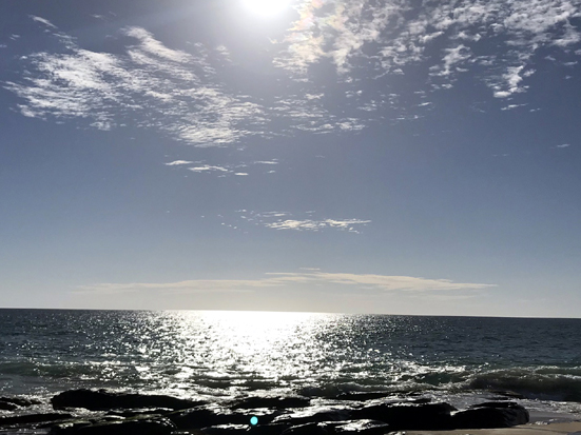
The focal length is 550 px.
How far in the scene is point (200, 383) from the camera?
3068 cm

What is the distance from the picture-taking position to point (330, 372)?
3934 cm

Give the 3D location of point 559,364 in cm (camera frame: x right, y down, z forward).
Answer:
(2104, 1164, 4484)

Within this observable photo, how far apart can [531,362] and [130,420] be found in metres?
39.3

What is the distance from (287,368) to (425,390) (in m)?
14.0

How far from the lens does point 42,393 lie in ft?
84.7

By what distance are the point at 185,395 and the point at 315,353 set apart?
36027 mm

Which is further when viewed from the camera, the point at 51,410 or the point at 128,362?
the point at 128,362

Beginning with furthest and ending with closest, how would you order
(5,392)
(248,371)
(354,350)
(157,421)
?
(354,350), (248,371), (5,392), (157,421)

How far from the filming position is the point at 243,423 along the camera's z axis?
17.3 metres

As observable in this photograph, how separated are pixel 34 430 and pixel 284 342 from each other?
6381 centimetres

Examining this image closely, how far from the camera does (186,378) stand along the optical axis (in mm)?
33172

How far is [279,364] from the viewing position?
146ft

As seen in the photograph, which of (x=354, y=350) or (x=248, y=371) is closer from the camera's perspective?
(x=248, y=371)

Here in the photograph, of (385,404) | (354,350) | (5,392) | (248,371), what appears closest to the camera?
(385,404)

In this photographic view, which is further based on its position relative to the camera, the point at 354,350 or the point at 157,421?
the point at 354,350

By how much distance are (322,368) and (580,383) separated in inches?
691

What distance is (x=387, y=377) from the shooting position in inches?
1398

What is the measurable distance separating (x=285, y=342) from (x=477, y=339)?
27.2m

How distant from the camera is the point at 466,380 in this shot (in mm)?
34045

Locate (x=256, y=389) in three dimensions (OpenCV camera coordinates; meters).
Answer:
(-1.80, 9.04, 29.07)

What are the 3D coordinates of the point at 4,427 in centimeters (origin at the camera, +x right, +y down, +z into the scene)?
(-875, 644, 1658)

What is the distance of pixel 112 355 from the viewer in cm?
5020
